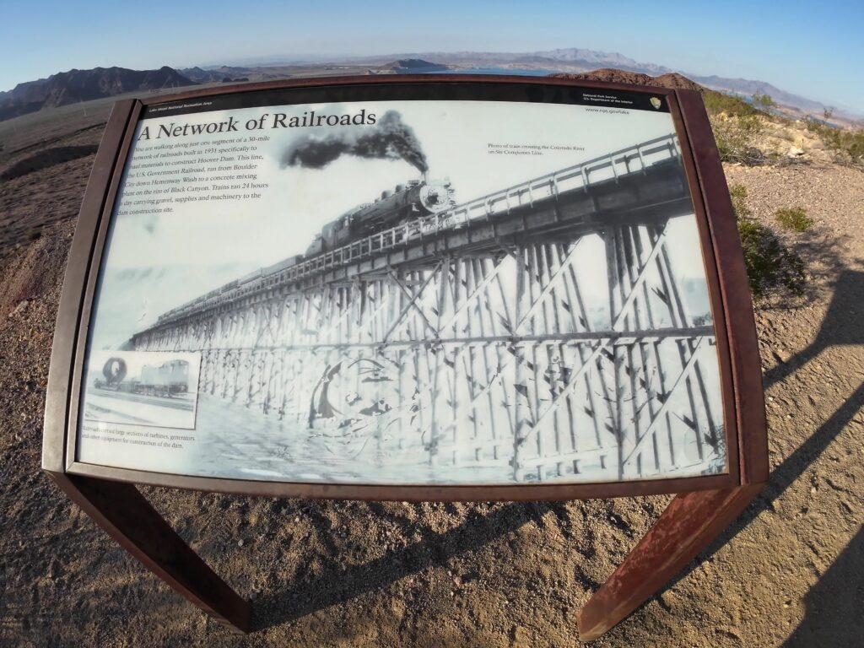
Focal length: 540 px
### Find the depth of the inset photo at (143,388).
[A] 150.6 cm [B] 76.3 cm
B

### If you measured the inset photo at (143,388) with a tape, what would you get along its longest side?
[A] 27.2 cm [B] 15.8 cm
B

